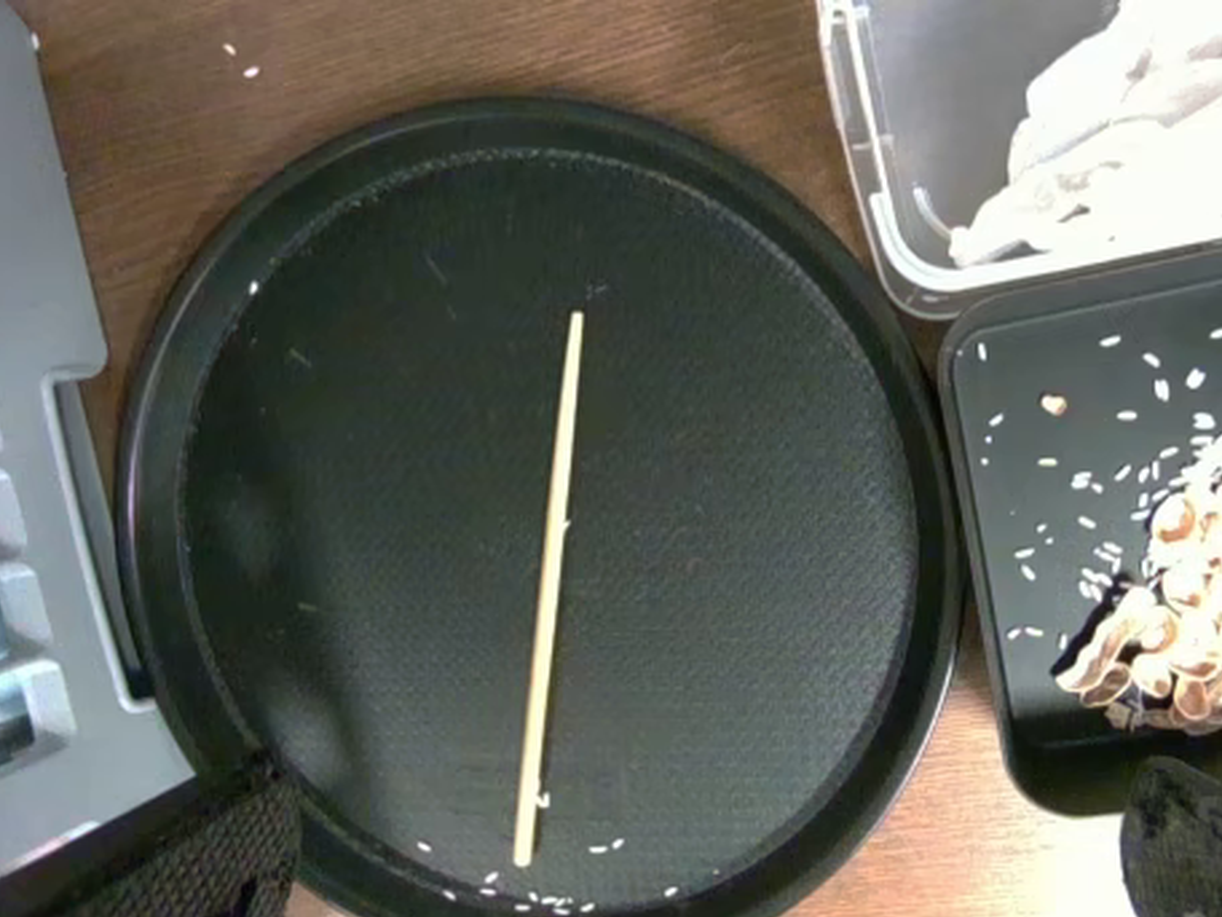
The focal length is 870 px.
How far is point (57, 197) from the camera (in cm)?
38.5
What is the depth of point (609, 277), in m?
0.351
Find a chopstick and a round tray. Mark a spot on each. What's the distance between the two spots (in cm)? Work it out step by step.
Chopstick: at (572, 349), depth ≈ 35.5 cm
Round tray: at (347, 398), depth ≈ 37.7 cm
Difference across the image ≈ 10.3 cm
Depth difference = 37.7 − 35.5 = 2.2 cm
Distance = √(difference across the image² + depth difference²) = √(10.3² + 2.2²) = 10.5 cm
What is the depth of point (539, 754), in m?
0.380
